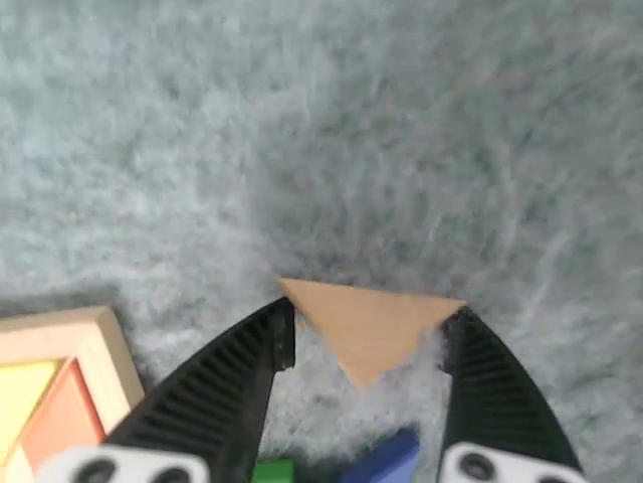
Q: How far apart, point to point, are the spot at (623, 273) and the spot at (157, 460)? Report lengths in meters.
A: 0.116
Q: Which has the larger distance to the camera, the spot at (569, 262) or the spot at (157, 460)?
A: spot at (569, 262)
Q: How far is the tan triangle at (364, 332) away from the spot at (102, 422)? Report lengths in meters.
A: 0.080
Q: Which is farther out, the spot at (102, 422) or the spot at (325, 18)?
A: spot at (102, 422)
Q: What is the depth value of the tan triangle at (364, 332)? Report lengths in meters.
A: 0.121
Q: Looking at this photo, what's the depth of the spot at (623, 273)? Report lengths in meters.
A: 0.117
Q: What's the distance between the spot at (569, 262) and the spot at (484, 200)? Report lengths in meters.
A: 0.028
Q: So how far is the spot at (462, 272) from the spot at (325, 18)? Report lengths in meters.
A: 0.070
